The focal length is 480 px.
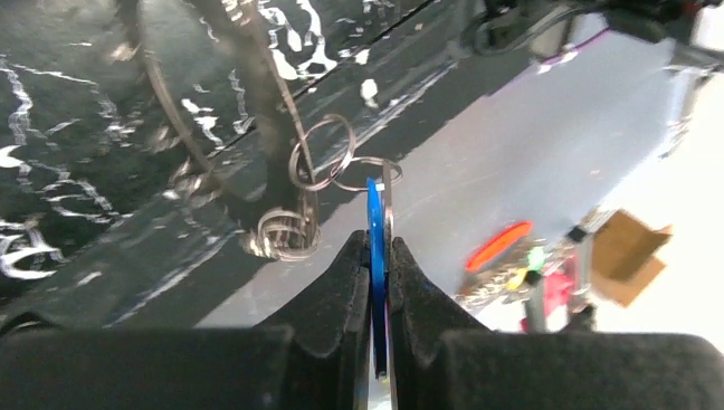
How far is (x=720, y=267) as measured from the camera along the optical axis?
2.239 meters

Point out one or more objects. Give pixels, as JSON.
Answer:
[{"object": "blue key", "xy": [374, 207]}]

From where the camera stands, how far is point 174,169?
0.324 m

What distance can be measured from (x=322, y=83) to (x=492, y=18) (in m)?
0.171

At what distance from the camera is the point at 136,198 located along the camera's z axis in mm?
320

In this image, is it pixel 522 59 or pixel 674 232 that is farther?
pixel 674 232

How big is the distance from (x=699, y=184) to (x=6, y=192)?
267.8 cm

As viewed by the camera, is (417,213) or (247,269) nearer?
(247,269)

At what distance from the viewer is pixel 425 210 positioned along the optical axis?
1.681 ft

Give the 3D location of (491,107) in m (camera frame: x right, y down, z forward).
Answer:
(0.132, -0.099, 0.484)

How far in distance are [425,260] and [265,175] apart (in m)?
0.260

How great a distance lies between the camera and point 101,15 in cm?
25.3

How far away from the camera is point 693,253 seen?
224.2 centimetres

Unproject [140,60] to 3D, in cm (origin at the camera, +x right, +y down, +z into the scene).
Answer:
(-12.6, -8.2, 27.6)

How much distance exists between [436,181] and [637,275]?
6.230 feet

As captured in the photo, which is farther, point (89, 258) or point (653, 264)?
point (653, 264)

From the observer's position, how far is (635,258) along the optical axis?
6.541ft

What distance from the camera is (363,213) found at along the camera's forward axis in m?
0.458
